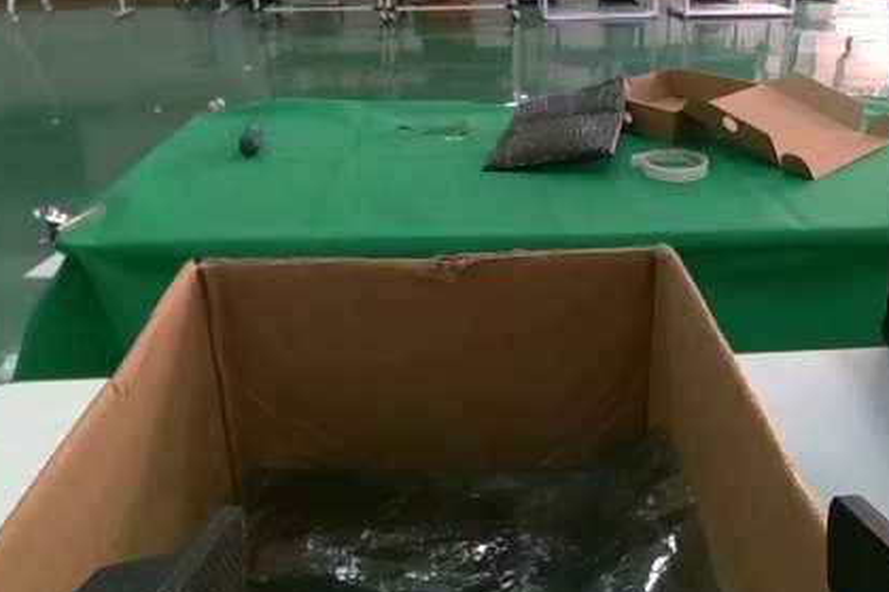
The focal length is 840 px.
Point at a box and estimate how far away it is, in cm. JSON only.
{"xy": [794, 122], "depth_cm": 119.3}
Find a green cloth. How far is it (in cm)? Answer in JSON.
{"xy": [783, 253], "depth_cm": 91.3}
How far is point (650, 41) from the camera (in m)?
6.095
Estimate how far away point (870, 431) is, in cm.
53.5
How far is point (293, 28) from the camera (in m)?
6.719
